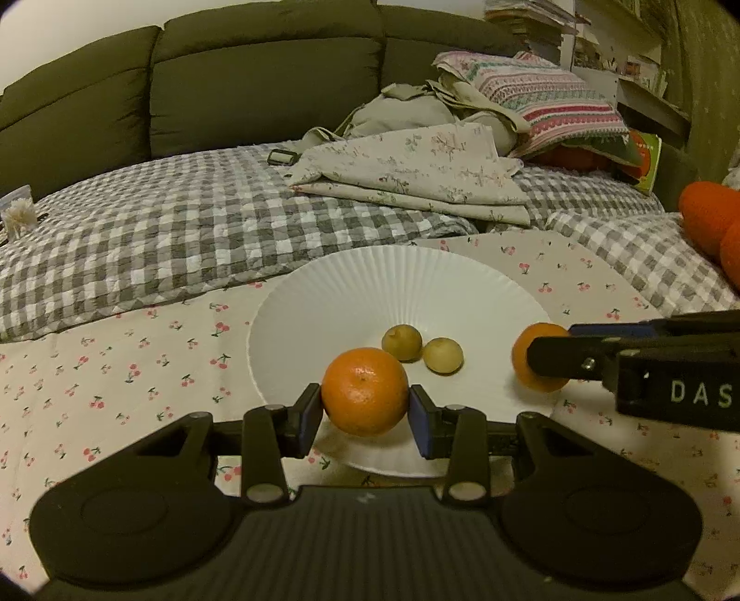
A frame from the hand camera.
Query: From the camera, how far is the cherry-print cloth at pixel (83,391)?
Result: ~21.4 cm
Query: need width of the small orange at pixel (366,383)
Result: ~3.6 cm
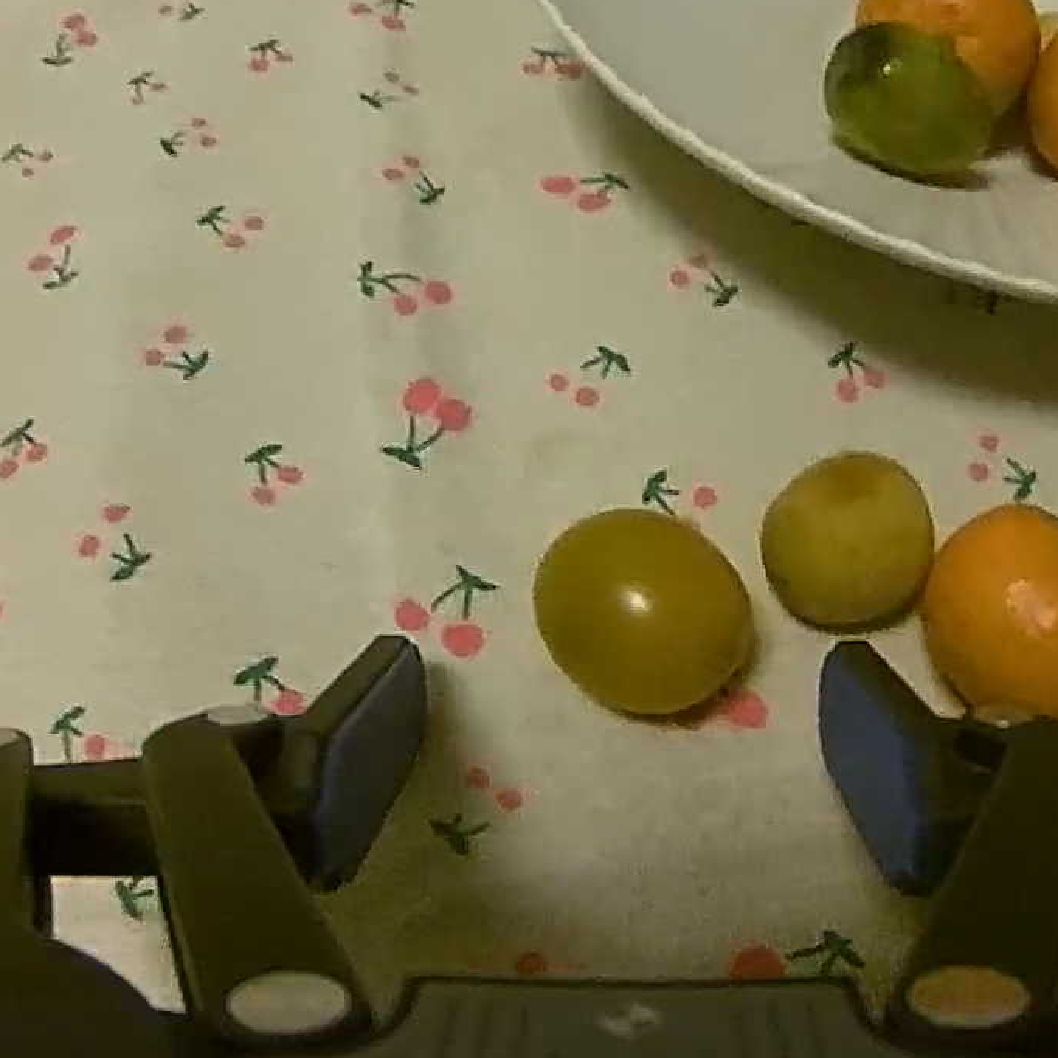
Query: From the camera, how far is the green fruit at pixel (854,528)?
Result: ~16.9 cm
Query: need width of the green fruit at pixel (854,528)
Result: ~2.7 cm
